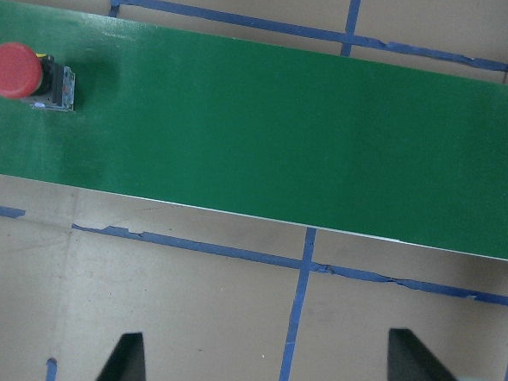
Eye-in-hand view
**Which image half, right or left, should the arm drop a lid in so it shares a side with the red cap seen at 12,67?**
left

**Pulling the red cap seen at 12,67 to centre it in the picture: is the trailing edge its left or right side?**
left

